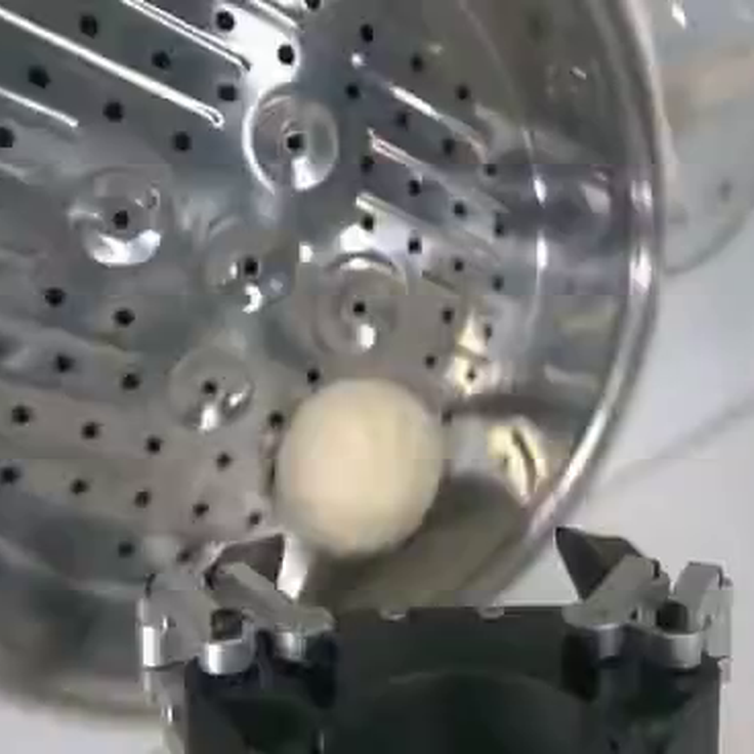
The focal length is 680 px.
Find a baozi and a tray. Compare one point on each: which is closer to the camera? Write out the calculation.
Baozi: pixel (361, 466), depth ≈ 27.4 cm
Tray: pixel (101, 308), depth ≈ 24.8 cm
Depths: 24.8 < 27.4
Closer to the camera: tray
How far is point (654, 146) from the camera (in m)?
0.255
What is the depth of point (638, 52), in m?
0.240
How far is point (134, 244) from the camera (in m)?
0.247
